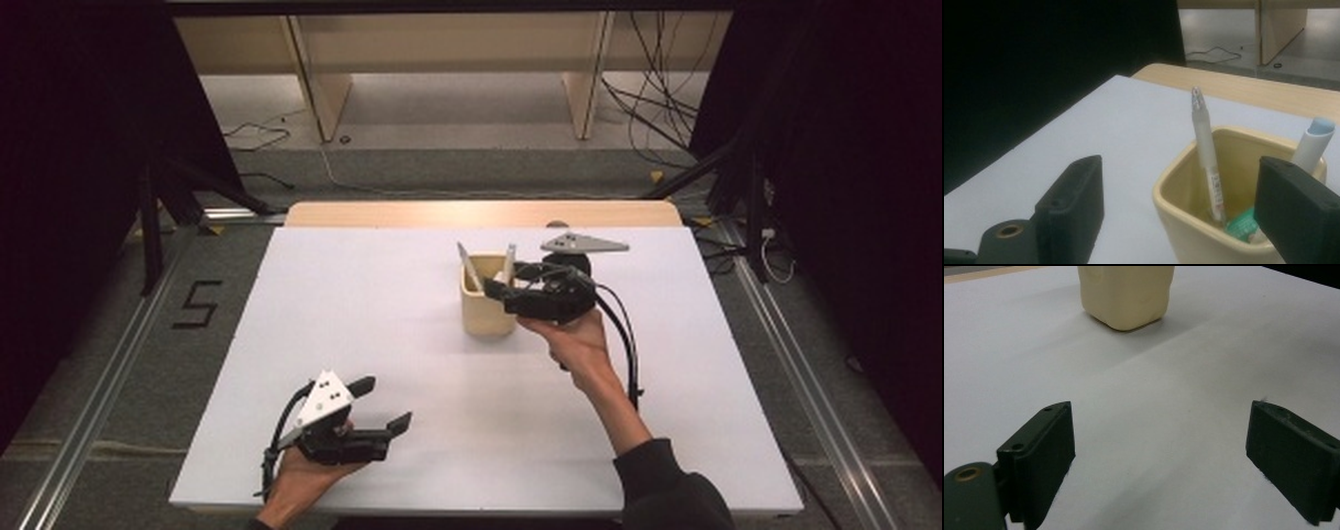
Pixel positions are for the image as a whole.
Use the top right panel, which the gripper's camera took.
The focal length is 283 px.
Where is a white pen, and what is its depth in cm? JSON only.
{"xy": [1208, 169], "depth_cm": 19.0}
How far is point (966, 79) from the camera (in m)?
0.93
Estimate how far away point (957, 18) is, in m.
0.86
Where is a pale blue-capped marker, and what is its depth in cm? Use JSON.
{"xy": [1313, 142], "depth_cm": 13.8}
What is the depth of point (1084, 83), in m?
1.22
